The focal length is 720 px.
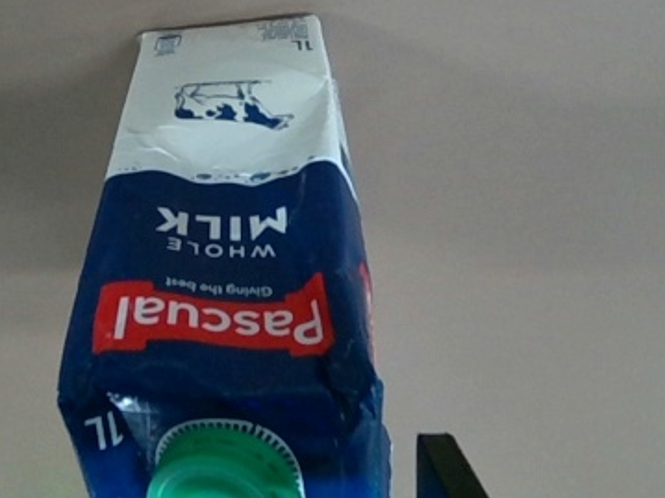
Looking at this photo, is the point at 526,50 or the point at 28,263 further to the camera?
the point at 28,263

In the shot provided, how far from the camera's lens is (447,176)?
0.345m

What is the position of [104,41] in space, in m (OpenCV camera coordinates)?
(-0.095, -0.086, 0.285)

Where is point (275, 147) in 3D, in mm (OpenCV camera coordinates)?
(-17, -31, 212)

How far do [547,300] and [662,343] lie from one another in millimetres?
80

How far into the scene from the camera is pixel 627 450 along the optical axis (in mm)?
486

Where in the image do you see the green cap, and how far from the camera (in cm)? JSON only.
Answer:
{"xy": [225, 491], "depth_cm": 14.5}

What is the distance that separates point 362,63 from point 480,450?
274mm

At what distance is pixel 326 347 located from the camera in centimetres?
15.5

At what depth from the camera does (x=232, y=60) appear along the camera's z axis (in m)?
0.255

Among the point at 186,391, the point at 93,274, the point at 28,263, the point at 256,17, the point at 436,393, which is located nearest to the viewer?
the point at 186,391

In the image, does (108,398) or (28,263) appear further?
(28,263)

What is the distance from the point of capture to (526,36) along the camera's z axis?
0.307 metres

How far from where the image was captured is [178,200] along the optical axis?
193mm

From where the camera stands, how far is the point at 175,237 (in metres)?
0.182

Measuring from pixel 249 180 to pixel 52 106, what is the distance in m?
0.146

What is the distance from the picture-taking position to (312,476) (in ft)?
0.492

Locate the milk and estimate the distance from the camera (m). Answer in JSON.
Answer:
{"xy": [228, 371], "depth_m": 0.150}

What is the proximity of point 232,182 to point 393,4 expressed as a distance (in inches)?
5.28
